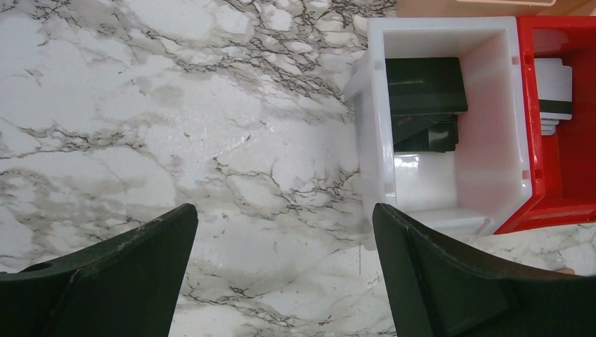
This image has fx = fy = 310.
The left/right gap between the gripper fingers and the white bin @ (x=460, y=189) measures 0.166 m to the right.
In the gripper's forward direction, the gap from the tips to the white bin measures 0.096 m.
